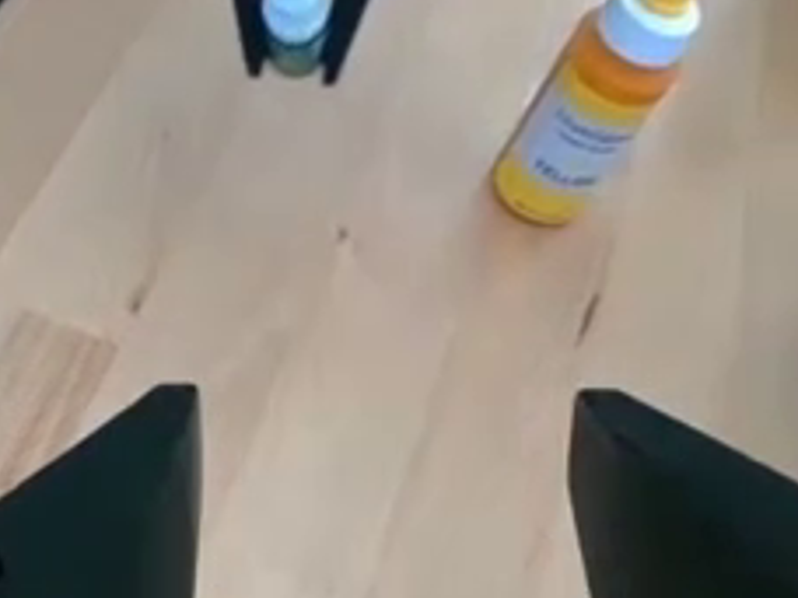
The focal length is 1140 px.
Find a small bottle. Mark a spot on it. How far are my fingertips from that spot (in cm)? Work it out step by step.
Where the fingertips would meet: pixel (401, 439), depth ~ 10.9 cm
Small bottle: pixel (614, 78), depth ~ 34.6 cm
Forward = object depth - fingertip depth = 34.6 - 10.9 = 23.7 cm
Right of the fingertips ~ 8.8 cm
Down from the fingertips ~ -6.9 cm
Distance = sqrt(forward**2 + right**2 + down**2) = sqrt(23.7**2 + 8.8**2 + (-6.9)**2) = 26.2 cm
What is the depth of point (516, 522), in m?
0.338
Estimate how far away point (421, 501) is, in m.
0.335
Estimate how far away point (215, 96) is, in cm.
40.6
